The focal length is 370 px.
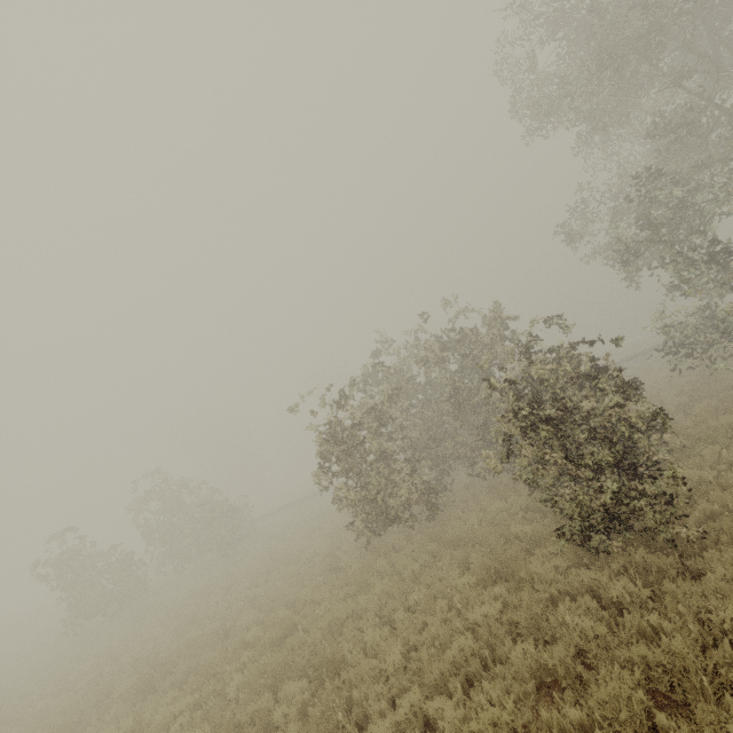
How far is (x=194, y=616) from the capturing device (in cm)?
1429

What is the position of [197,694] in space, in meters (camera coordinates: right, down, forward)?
(-3.81, 7.39, 8.26)

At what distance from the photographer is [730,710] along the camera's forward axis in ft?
12.1

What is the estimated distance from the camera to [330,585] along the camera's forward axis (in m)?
12.2

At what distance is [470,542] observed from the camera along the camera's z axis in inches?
413

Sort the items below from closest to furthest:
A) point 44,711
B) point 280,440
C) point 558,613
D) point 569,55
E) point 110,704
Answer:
point 558,613 → point 110,704 → point 44,711 → point 569,55 → point 280,440

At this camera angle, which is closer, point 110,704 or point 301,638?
point 301,638

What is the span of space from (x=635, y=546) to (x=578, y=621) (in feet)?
6.41

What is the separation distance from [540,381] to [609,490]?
307 cm

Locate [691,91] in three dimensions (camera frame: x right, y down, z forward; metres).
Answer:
(10.96, -9.30, 12.38)

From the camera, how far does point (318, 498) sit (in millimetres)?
31625

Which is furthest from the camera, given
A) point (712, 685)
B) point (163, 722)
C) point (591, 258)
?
point (591, 258)

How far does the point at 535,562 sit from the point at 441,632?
7.34 feet

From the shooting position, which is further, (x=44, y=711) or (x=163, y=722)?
(x=44, y=711)

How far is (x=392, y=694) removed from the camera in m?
6.05

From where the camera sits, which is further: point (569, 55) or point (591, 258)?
point (591, 258)

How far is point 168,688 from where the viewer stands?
935 centimetres

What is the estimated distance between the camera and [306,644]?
327 inches

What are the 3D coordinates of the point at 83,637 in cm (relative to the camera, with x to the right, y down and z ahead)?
(-1442, 1378, 1864)

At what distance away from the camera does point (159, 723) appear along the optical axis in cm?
773

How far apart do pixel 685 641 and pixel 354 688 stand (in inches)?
190

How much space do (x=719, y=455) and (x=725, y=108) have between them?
11868 mm

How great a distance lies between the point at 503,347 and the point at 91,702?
16.6 m
